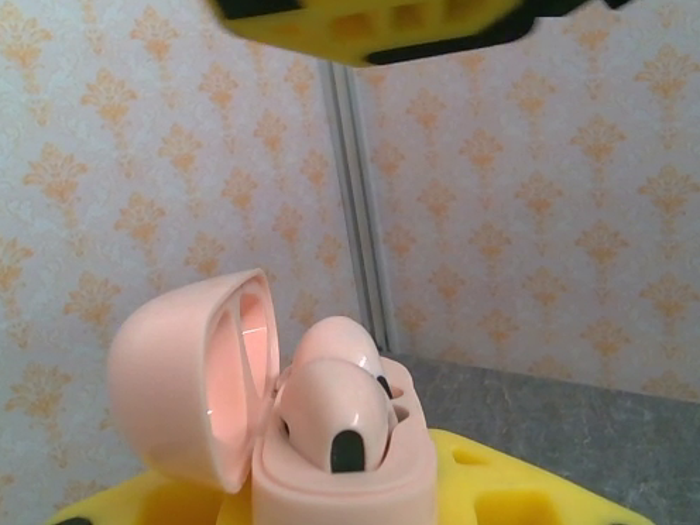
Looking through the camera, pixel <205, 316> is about 6 centimeters away.
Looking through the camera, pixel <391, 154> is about 80 centimeters away.
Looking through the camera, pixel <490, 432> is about 60 centimeters away.
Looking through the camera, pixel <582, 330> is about 71 centimeters away.
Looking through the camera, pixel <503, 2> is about 11 centimeters away.
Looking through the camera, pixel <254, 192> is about 70 centimeters away.
